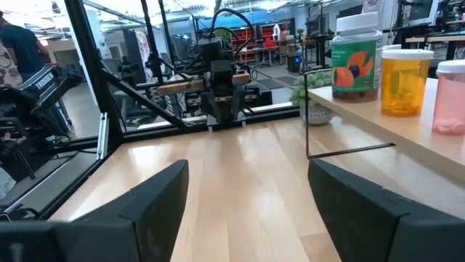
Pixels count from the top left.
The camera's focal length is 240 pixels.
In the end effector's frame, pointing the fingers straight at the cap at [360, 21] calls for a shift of 15.5 cm to the right and 8.3 cm up.
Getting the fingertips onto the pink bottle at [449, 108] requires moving 17.7 cm to the right, 0.4 cm up and 10.1 cm forward.
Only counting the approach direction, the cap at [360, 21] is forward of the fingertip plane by 23.8 cm.
